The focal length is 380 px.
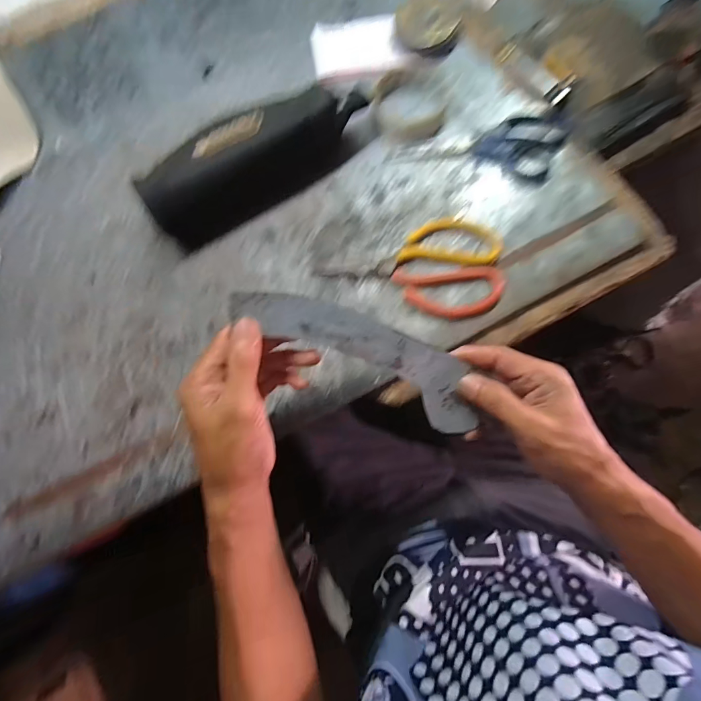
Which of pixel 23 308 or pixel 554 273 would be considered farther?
pixel 23 308

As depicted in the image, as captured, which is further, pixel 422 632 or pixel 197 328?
pixel 197 328

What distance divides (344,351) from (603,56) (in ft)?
1.681

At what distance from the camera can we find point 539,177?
390mm

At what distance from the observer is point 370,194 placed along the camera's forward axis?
1.346ft

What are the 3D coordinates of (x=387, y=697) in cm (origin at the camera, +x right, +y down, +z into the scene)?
(2.5, 23.6, 25.7)

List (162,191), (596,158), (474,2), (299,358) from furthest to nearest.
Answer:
(474,2) > (596,158) > (162,191) > (299,358)

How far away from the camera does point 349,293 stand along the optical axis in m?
0.382

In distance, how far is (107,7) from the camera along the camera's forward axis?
0.501 metres

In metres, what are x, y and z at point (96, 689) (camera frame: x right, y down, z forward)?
(-0.716, 0.956, 1.066)

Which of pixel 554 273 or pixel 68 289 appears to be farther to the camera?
pixel 68 289

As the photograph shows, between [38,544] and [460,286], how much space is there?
458mm

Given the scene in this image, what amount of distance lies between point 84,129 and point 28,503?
42.6cm

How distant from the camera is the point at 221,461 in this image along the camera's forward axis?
25.3 cm

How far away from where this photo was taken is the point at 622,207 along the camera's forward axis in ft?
1.195

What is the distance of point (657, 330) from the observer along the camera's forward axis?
1.225m

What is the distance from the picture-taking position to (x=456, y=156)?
40.9 cm

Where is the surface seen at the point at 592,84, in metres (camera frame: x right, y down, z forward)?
(0.293, -0.322, 0.459)

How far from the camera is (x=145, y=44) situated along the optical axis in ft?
1.562

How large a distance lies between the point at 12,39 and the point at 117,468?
578 mm

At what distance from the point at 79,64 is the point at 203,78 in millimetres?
167

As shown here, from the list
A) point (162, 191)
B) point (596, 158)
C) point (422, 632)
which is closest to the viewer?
point (422, 632)

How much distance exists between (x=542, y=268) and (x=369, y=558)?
0.418 m
